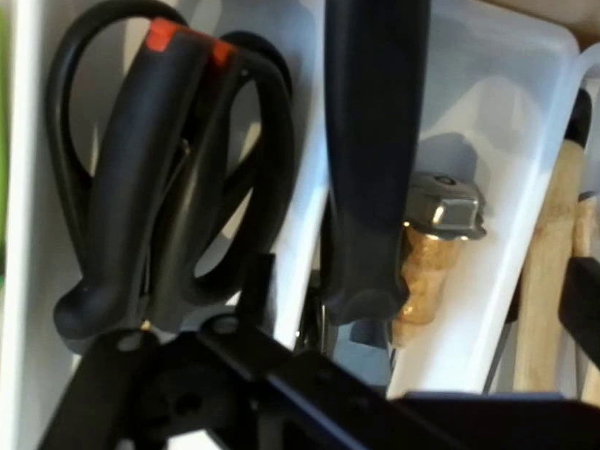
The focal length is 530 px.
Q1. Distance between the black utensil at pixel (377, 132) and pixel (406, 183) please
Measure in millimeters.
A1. around 23 millimeters

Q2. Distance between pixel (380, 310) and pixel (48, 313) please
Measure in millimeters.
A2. around 117 millimeters

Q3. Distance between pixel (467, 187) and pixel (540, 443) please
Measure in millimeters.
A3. around 148 millimeters

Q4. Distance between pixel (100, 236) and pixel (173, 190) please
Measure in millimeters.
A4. around 25 millimeters

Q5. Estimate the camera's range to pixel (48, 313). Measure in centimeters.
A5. around 18.2 centimeters

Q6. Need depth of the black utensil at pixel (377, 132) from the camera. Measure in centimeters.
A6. around 16.4 centimeters

